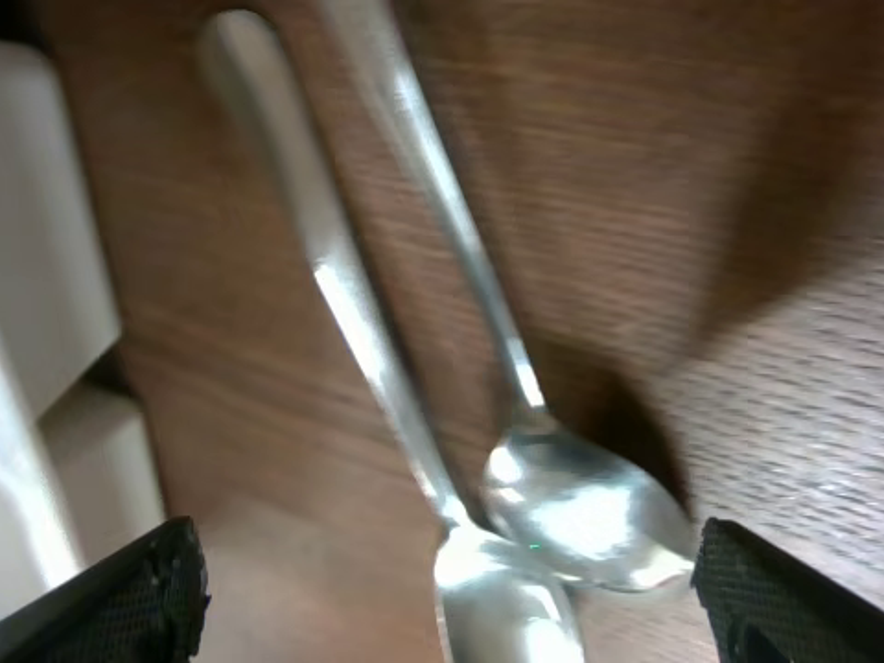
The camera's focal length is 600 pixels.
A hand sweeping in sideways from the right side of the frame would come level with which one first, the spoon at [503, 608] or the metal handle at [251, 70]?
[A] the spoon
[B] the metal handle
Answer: A
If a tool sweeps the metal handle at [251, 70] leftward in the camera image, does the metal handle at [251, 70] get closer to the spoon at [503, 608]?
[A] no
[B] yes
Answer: A
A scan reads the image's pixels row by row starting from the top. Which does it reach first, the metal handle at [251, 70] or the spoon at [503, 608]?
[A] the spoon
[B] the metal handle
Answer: B
